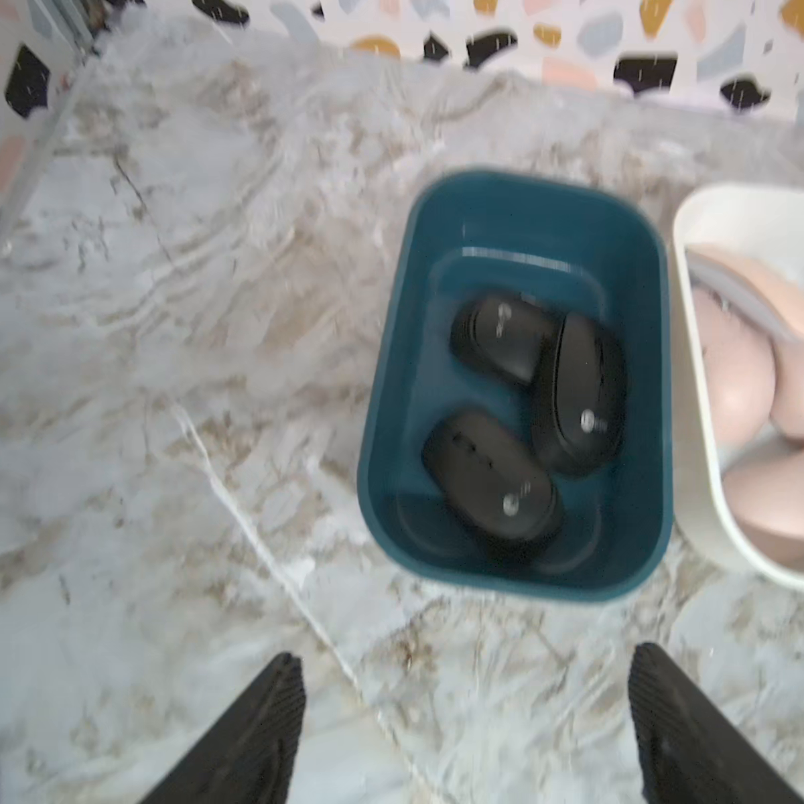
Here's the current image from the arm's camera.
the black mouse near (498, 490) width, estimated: 0.056 m
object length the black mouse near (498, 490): 0.093 m
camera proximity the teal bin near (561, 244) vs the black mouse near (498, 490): the black mouse
